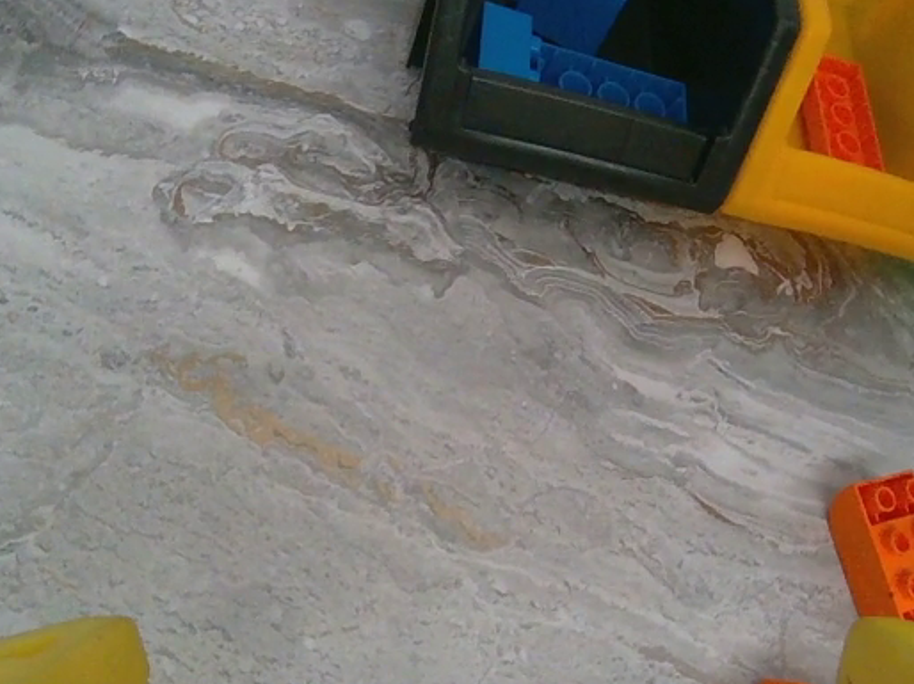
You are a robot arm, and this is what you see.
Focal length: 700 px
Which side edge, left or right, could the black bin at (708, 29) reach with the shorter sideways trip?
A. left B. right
B
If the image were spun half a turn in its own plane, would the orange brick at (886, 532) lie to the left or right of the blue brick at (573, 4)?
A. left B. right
A
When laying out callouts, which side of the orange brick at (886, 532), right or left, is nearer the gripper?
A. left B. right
A
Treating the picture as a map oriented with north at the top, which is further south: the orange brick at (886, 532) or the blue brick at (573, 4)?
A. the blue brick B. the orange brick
B
